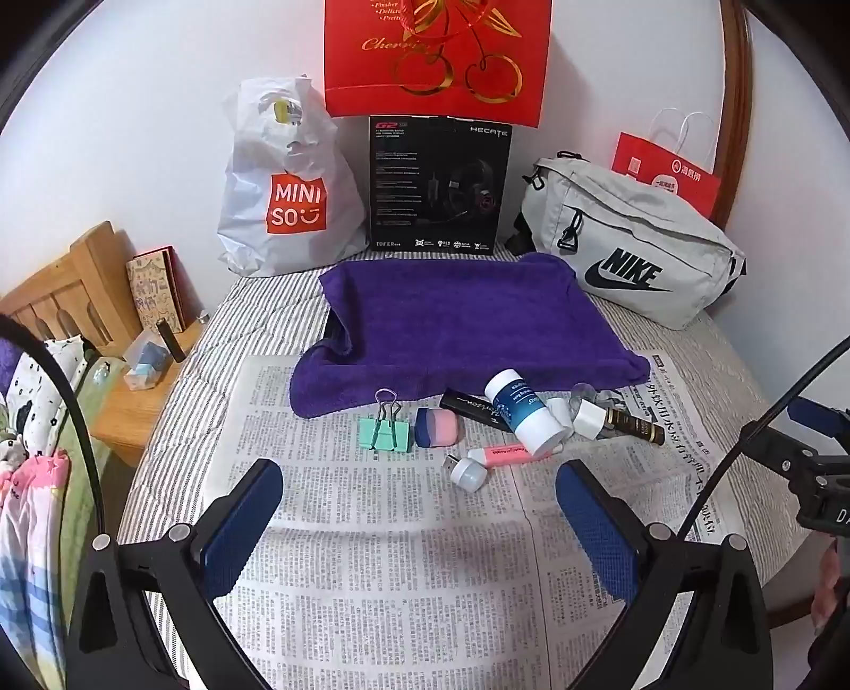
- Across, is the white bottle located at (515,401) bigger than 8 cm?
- no
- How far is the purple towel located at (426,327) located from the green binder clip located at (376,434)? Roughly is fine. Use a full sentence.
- The real-world distance between the purple towel located at (426,327) and the green binder clip located at (376,434) is approximately 16 cm.
